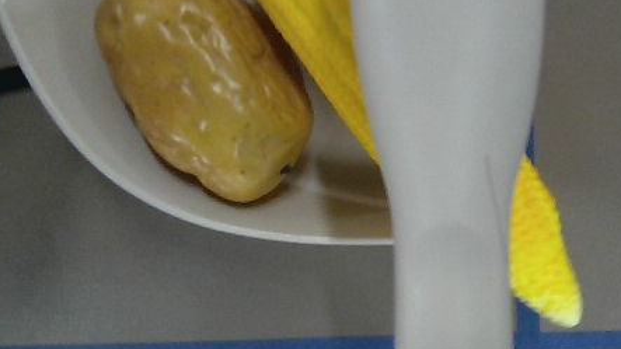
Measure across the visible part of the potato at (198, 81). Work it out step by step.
Real size ≈ 5.8 cm
Edges: (142, 133), (261, 24)
Apparent size = √((261 - 142)² + (133 - 24)²) = 161 px
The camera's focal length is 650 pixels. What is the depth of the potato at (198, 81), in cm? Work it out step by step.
Depth = focal length · real size / apparent size = 650 · 5.8 / 161 = 23.4 cm
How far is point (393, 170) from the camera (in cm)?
12.4
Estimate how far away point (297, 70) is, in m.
0.25
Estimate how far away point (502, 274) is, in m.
0.12
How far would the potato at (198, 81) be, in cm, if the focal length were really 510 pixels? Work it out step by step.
Depth = focal length · real size / apparent size = 510 · 5.8 / 161 = 18.4 cm
